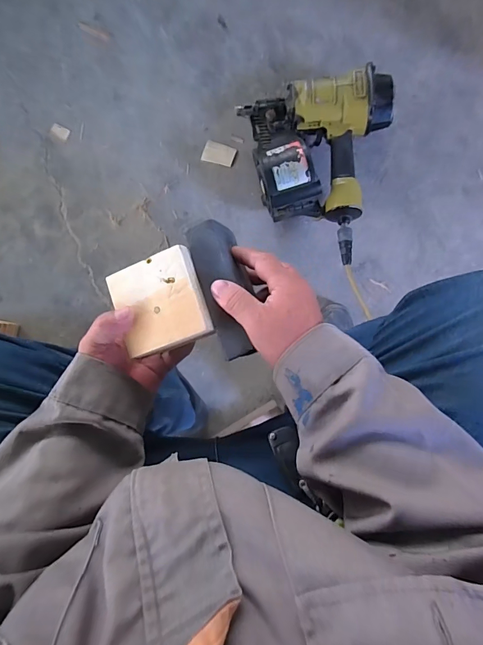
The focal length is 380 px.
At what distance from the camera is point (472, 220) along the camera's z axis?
0.794m

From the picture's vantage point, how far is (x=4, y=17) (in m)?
0.993

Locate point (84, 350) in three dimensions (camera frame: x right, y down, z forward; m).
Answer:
(-0.160, 0.028, 0.389)

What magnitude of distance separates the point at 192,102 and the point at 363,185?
43.8cm

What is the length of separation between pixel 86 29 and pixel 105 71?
0.131 m

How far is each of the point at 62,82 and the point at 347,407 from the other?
104.6 cm

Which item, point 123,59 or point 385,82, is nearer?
point 385,82

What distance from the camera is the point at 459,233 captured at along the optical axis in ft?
2.619

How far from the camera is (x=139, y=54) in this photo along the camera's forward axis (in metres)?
0.908

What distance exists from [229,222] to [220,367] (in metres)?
0.318

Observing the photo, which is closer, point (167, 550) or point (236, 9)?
point (167, 550)

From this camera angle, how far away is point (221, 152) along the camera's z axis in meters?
0.860

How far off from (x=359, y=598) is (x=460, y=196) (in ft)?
2.744

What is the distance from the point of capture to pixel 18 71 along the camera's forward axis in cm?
95.4

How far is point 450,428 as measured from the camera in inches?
12.24

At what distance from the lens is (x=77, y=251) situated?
2.858ft

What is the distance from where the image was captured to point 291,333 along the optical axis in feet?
1.112

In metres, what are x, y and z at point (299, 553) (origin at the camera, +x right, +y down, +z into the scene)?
(0.032, 0.126, 0.209)

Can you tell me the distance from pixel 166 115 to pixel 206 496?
88.3 centimetres

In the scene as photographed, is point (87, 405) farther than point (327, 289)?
No

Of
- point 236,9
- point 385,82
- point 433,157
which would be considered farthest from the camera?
point 236,9

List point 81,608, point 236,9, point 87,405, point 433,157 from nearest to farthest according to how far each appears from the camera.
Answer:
point 81,608 → point 87,405 → point 433,157 → point 236,9

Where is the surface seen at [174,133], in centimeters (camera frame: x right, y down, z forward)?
(-15.4, -43.6, 88.0)
